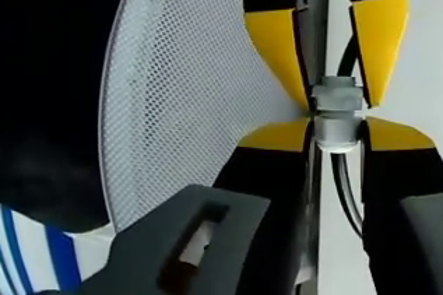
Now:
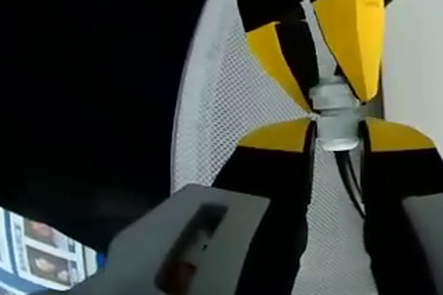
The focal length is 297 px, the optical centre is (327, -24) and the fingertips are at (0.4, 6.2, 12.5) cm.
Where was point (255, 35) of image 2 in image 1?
[257, 17]
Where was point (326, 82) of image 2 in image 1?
[337, 83]
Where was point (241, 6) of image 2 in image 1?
out of view
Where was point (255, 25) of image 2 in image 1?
[262, 7]
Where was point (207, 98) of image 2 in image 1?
[144, 48]
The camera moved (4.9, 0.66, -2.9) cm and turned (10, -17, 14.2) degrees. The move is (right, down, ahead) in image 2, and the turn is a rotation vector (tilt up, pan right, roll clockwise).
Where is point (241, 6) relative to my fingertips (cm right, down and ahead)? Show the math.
Same point in image 1: out of view, so can't triangulate
Depth by eye ≈ 14.0 cm
Right of the camera = (x - centre x) × depth / focal length = (241 - 327) × 14.0 / 297 = -4.1 cm
Down from the camera = (y - centre y) × depth / focal length = (6 - (-24)) × 14.0 / 297 = 1.4 cm
From the fingertips = (right, down, depth) - fingertips = (-4.1, 1.4, 14.0) - (0.4, 6.2, 12.5) = (-4.5, -4.8, 1.5) cm
Would the fingertips close on that exact spot? no
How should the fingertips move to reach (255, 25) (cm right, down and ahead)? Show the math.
Same point in image 1: (262, 7)
Lens distortion: small
Without the rotation = (262, 7) rotated by (-10, 17, -14.2) degrees = (366, 64)
Disparity in x = 366 - 255 = 111 px
Pixels from centre = 366 - 327 = 39 px
Depth = (focal length × move right - pixels from centre × move ahead) / disparity = (297 × 4.9 - 39 × (-2.9)) / 111 = (1455.3 - (-113.1)) / 111 = 1568.4 / 111 = 14.1 cm
Right of the camera ≈ -3.6 cm
Down from the camera ≈ 2.4 cm
From the fingertips = (right, down, depth) - fingertips = (-3.6, 2.4, 14.1) - (0.4, 6.2, 12.5) = (-4.0, -3.8, 1.6) cm
Would the fingertips close on that exact spot? no
